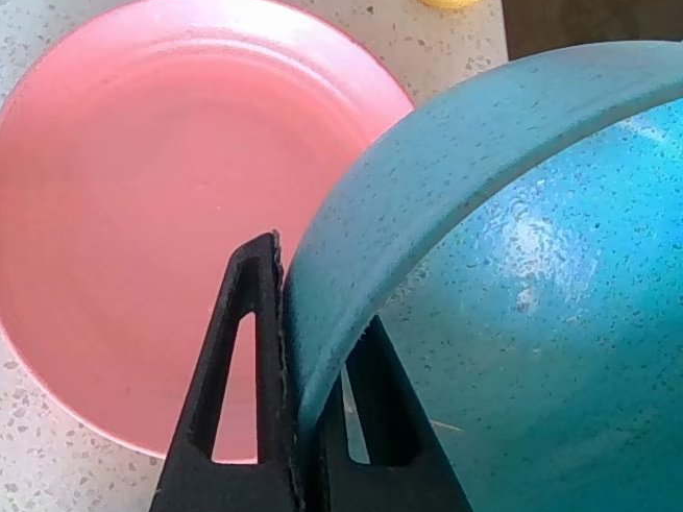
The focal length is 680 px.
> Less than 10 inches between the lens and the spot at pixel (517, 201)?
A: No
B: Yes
B
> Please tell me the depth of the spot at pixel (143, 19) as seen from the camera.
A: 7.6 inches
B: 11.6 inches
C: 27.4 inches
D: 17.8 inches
B
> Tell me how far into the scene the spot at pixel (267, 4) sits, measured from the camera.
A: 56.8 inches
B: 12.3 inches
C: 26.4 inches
B
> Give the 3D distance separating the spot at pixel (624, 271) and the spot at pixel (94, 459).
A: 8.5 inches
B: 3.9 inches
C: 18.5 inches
A
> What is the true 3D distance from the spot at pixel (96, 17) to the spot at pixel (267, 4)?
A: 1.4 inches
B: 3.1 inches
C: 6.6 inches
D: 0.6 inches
B
